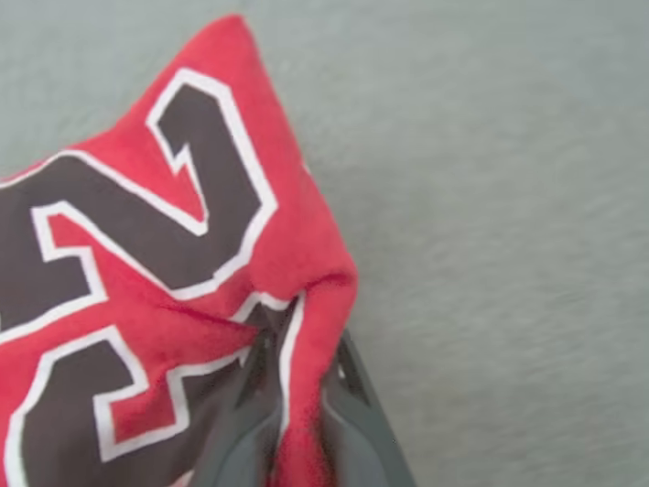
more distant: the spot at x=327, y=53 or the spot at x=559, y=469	spot at x=327, y=53
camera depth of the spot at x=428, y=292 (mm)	151
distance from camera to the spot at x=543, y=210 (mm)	164
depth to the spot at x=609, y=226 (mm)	162
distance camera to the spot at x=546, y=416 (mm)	139
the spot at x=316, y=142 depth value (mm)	170
